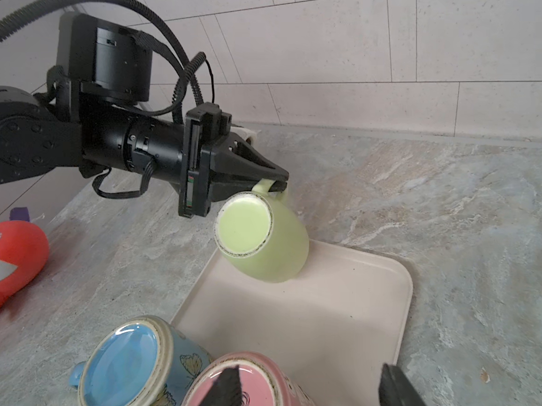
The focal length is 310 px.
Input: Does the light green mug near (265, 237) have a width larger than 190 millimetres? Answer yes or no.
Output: No.
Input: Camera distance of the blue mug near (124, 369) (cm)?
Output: About 26.1 centimetres from the camera.
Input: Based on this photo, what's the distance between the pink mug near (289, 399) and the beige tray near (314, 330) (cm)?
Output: Best guess: 13.7 centimetres.
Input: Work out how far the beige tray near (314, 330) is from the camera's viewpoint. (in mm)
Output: 360 millimetres, roughly.
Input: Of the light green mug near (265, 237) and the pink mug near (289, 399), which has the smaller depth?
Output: Looks like the pink mug.
